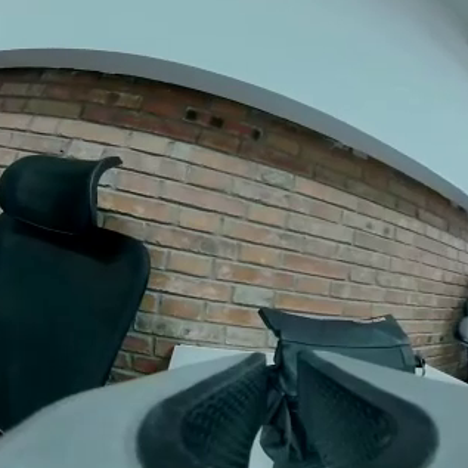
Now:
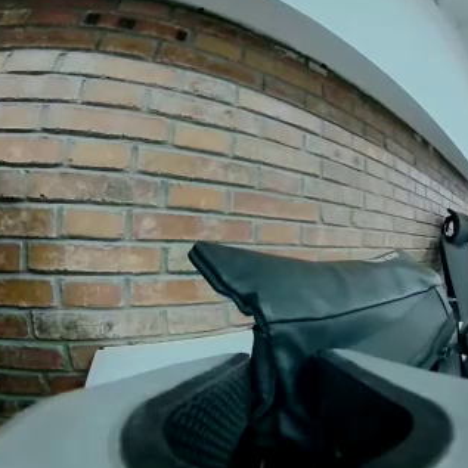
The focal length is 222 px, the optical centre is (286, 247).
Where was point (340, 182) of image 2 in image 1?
[369, 248]
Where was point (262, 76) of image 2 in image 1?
[313, 166]
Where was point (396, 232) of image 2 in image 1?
[420, 292]
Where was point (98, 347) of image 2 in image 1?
[176, 343]
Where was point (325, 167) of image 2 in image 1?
[357, 237]
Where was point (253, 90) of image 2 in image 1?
[306, 178]
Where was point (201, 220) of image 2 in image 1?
[260, 271]
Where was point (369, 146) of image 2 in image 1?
[401, 217]
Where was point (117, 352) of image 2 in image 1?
[189, 348]
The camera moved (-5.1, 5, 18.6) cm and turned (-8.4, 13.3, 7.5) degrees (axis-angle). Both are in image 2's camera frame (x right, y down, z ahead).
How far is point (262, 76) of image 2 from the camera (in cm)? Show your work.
In image 1: (313, 166)
Lens distortion: too large to triangulate
Depth by eye: about 44.7 cm
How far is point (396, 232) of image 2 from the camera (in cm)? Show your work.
In image 1: (420, 292)
Lens distortion: too large to triangulate
Depth by eye: about 78.7 cm
